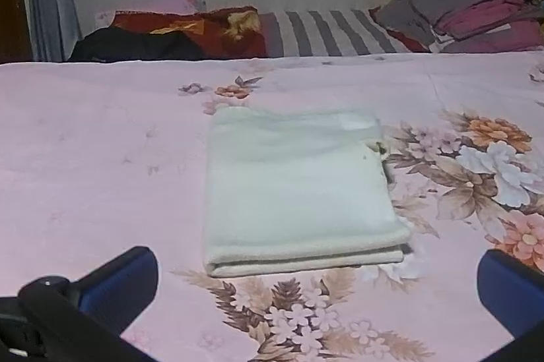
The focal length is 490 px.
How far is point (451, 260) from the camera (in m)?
0.420
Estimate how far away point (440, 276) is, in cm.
40.0
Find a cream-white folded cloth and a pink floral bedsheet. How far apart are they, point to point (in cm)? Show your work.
Cream-white folded cloth: at (300, 188), depth: about 46.4 cm
Pink floral bedsheet: at (35, 163), depth: about 52.0 cm
Gap across the image: about 32.9 cm
Depth gap = 52.0 - 46.4 = 5.6 cm
Distance = sqrt(gap across the image^2 + depth gap^2) = sqrt(32.9^2 + 5.6^2) = 33.4 cm
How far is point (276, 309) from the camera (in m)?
0.365
